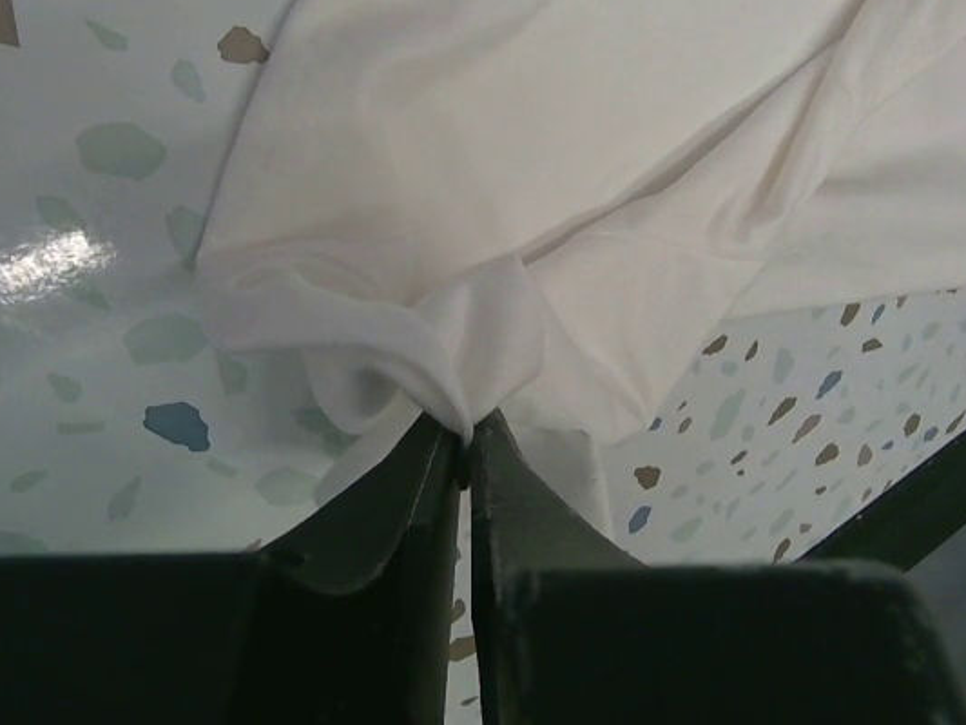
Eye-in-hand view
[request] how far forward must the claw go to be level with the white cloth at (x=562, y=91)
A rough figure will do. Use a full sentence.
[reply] The approach depth from the fingertips to the white cloth at (x=562, y=91) is about 4 inches.
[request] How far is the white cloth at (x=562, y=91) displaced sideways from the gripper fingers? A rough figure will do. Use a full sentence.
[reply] The sideways correction needed to align the end effector with the white cloth at (x=562, y=91) is 1 inch right.
